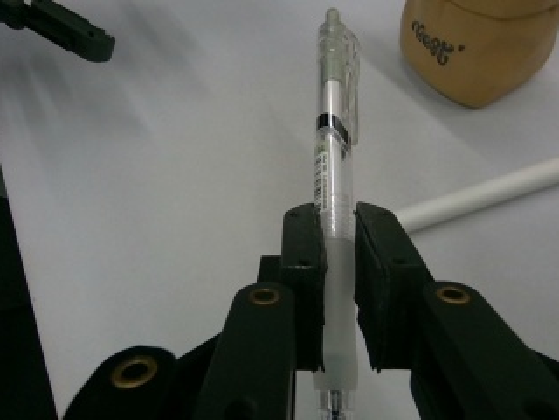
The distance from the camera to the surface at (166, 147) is 243 millimetres.
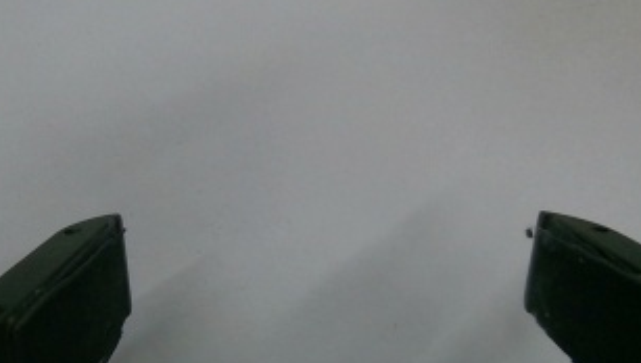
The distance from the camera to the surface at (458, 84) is 165 millimetres.
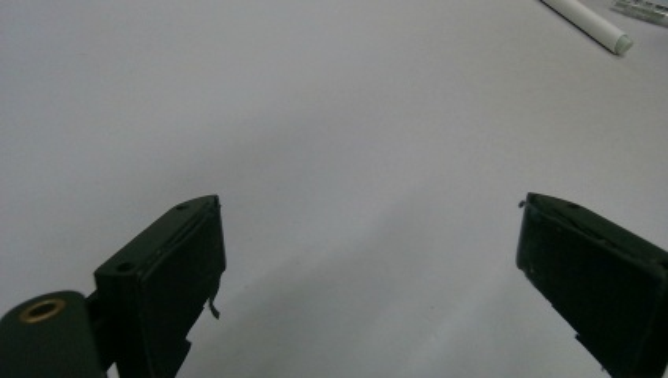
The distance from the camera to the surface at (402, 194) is 160 millimetres.
